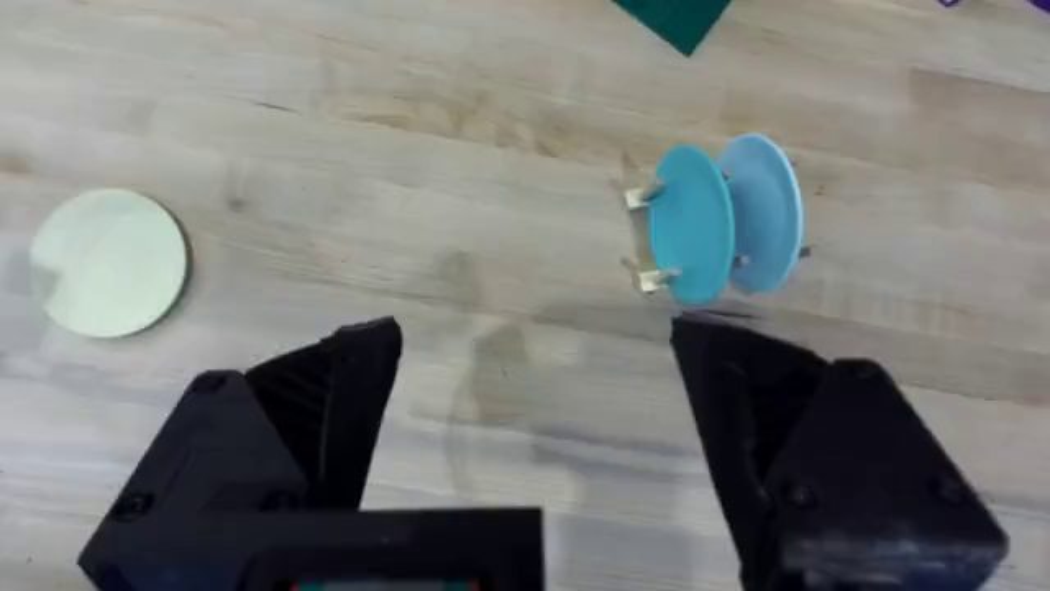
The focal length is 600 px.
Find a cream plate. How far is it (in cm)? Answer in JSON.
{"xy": [109, 261], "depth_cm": 46.8}
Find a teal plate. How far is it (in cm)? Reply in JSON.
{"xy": [693, 225], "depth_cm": 42.7}
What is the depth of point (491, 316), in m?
0.483
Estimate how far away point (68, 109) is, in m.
0.475
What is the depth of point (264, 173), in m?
0.481
